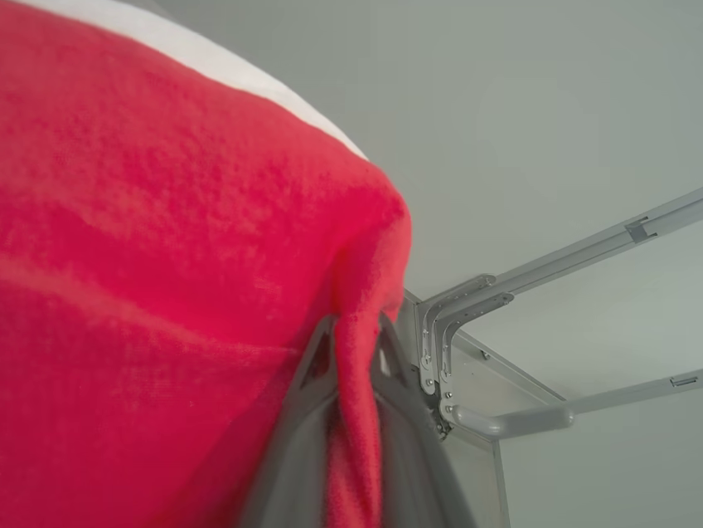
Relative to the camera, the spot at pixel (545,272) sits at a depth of 74.7cm.
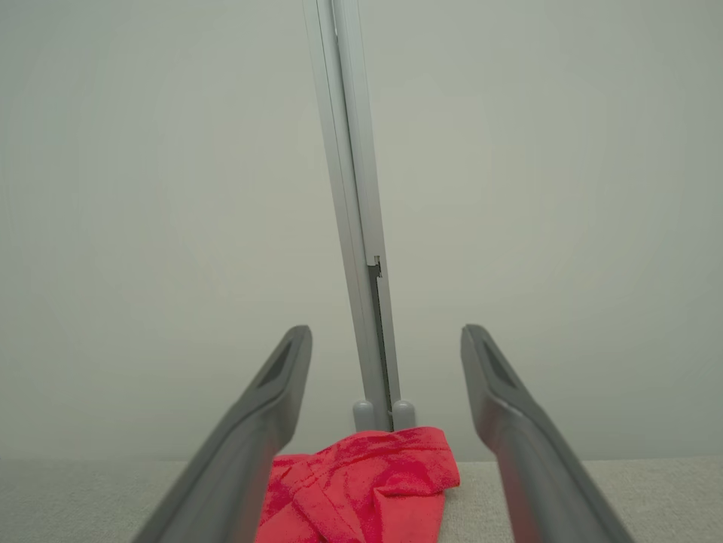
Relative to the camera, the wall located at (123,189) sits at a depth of 61.4cm.
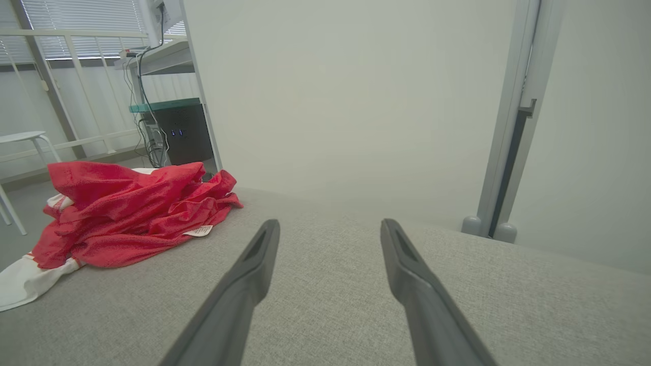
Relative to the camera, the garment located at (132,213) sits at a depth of 29.2cm.
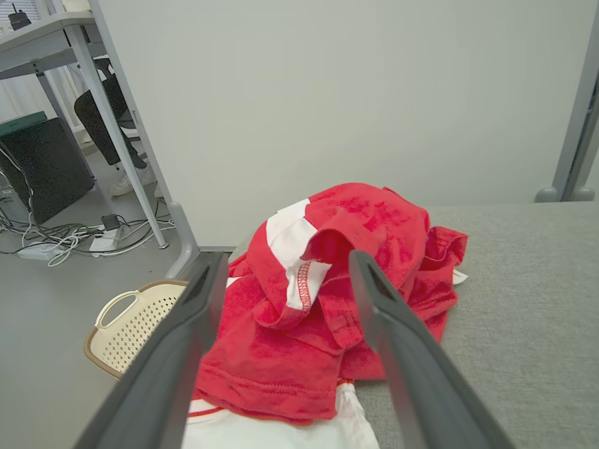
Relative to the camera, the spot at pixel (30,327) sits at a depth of 88.1cm.
